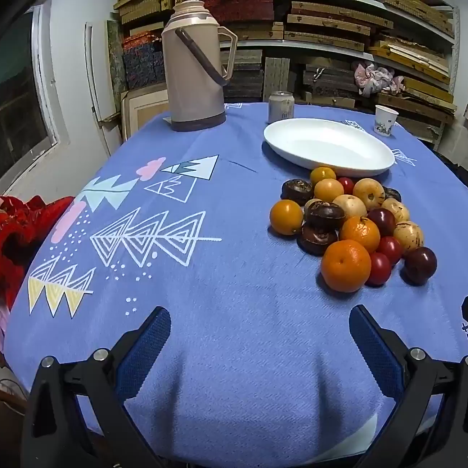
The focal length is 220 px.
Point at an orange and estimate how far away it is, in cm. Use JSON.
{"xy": [346, 264], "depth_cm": 17.7}
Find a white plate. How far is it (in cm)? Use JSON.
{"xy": [310, 143], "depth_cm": 42.0}
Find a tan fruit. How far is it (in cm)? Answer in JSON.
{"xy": [368, 190], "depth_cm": 26.4}
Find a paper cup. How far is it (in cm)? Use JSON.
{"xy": [386, 116], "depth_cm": 47.2}
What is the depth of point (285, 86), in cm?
121.4
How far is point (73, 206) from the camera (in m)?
0.286
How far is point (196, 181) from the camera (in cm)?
32.8
